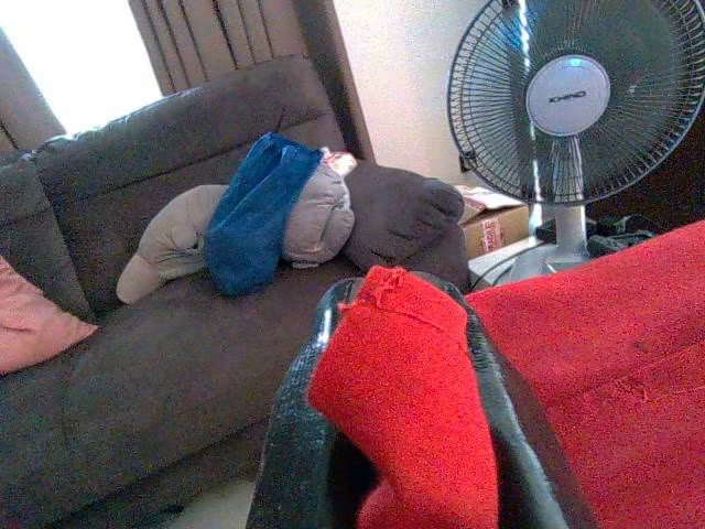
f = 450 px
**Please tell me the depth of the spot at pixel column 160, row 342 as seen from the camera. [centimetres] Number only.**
88.9

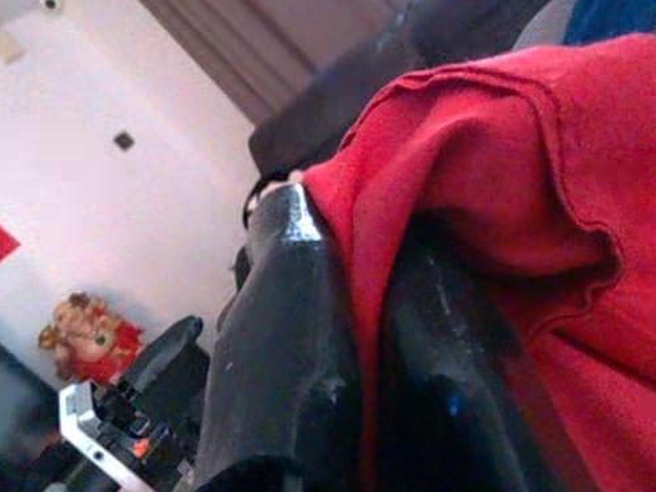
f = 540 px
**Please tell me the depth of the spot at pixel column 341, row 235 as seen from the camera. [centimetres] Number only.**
6.8

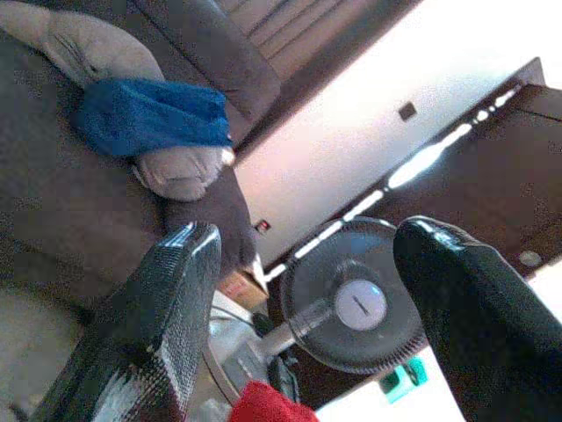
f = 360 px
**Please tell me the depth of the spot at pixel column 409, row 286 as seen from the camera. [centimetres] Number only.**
9.6

